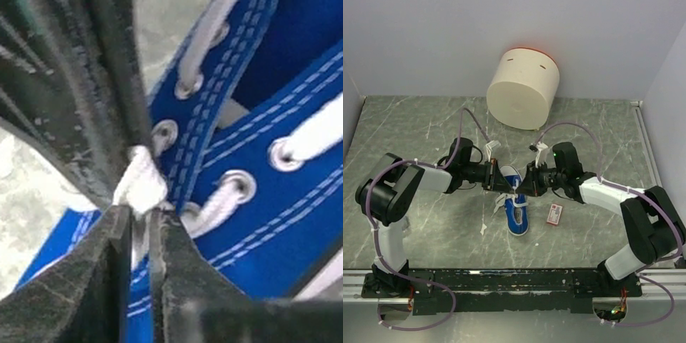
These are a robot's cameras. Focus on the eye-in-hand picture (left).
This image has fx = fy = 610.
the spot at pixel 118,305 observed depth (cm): 12.6
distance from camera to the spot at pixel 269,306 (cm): 3.5
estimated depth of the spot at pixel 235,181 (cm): 16.6
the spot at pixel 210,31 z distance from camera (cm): 17.0
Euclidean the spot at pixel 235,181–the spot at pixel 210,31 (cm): 4.3
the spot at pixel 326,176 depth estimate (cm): 16.3
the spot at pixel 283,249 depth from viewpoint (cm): 17.0
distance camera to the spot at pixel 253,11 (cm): 16.6
